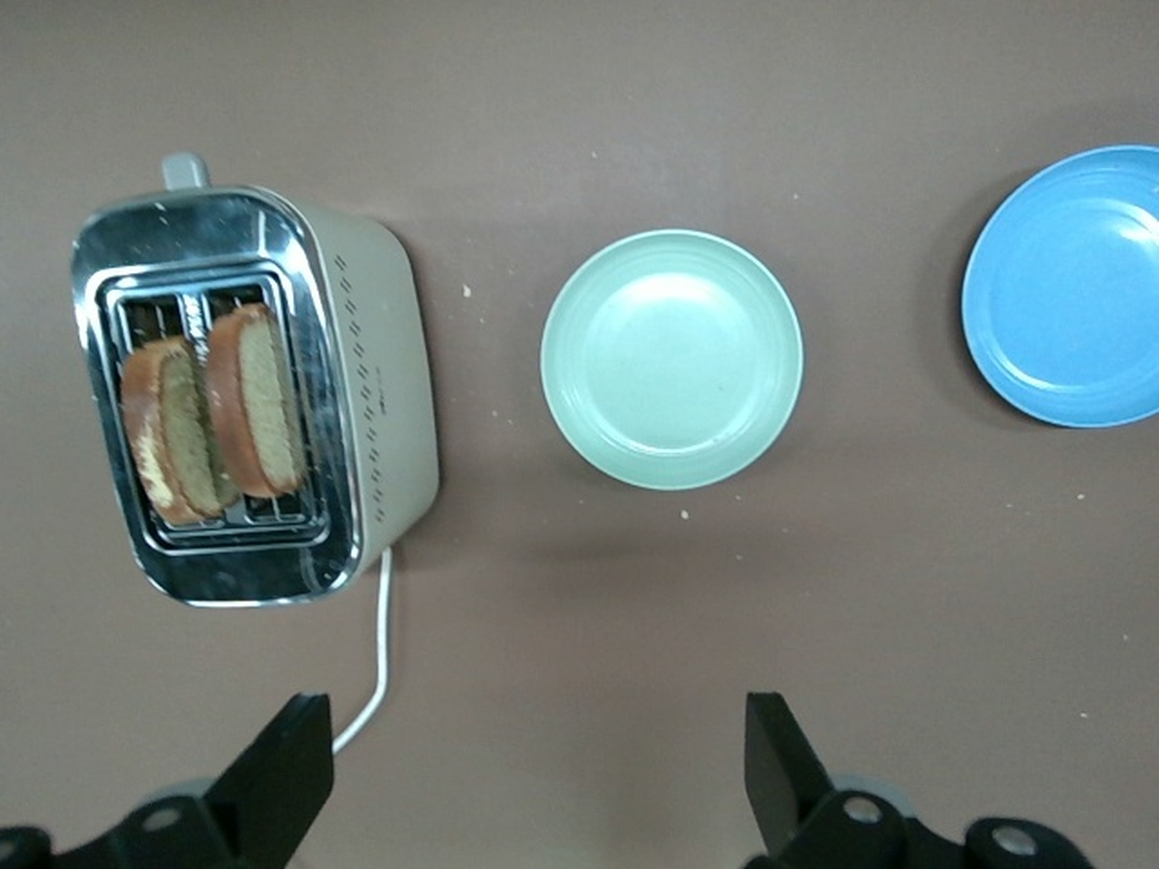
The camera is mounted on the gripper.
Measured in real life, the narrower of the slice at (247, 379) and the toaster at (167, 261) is the slice.
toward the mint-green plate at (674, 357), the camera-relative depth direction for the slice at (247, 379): farther
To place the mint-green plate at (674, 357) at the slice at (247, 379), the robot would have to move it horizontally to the left in the image.
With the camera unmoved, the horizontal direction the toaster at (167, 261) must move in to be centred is right.
